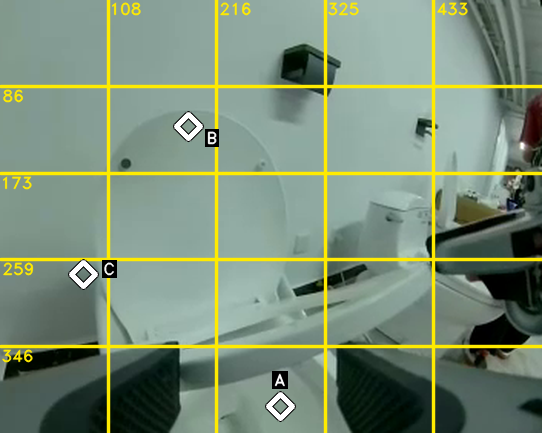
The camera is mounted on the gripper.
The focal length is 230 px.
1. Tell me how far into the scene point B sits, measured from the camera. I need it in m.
Roughly 0.366 meters.
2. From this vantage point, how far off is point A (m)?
Roughly 0.416 meters.
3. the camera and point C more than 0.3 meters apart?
Yes.
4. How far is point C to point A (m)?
Roughly 0.654 meters.
